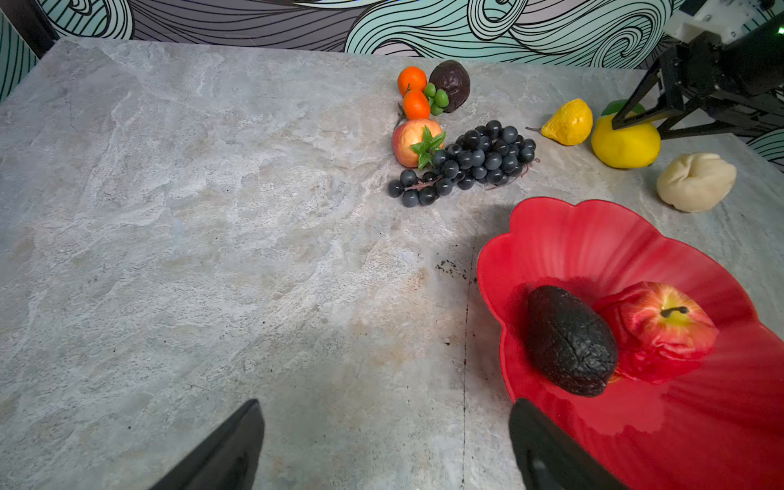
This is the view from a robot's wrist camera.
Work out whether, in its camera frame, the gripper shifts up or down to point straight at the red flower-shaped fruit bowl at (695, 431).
Down.
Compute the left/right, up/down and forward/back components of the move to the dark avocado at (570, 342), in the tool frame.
132mm to the right / 53mm down / 83mm forward.
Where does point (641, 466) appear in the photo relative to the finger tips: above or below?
Below.
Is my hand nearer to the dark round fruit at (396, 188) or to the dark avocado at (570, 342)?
The dark avocado.
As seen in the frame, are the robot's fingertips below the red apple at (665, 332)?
Yes.
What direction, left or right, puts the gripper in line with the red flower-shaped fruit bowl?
Right.
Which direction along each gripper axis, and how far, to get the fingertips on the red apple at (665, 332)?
197mm to the right / 45mm down / 84mm forward.
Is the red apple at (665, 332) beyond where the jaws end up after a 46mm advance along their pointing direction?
Yes.
